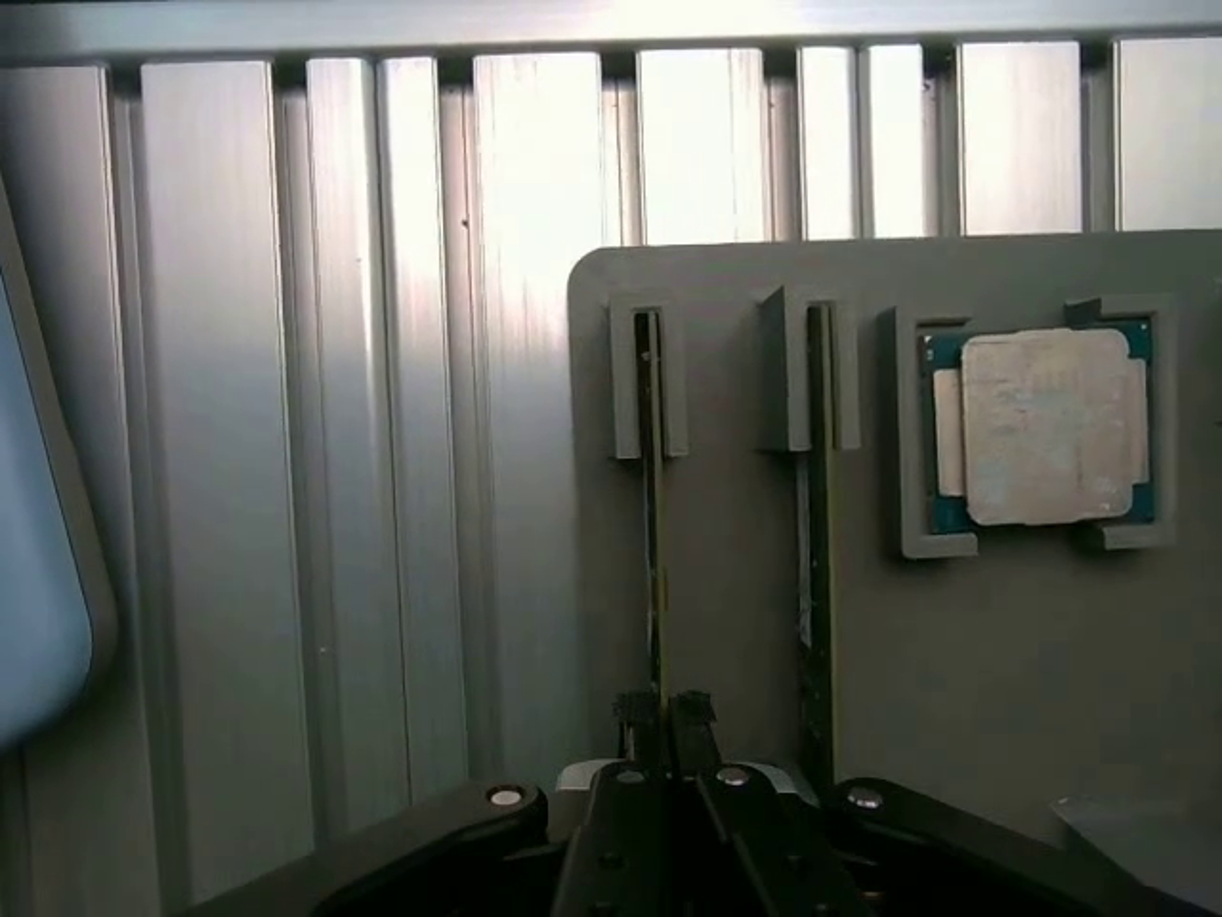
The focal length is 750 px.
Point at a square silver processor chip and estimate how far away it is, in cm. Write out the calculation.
Location: (1045, 425)
Endpoints: (936, 434), (1148, 419)
Size in pixels = √((1148 − 936)² + (434 − 419)²) = 213 px
Physical size ≈ 4.9 cm
Depth = focal length × physical size / size in pixels = 750 × 4.9 / 213 = 17.3 cm
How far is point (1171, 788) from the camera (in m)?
0.186
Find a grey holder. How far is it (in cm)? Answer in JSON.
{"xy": [995, 650], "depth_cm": 18.3}
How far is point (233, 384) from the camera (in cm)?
18.3
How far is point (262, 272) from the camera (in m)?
0.183
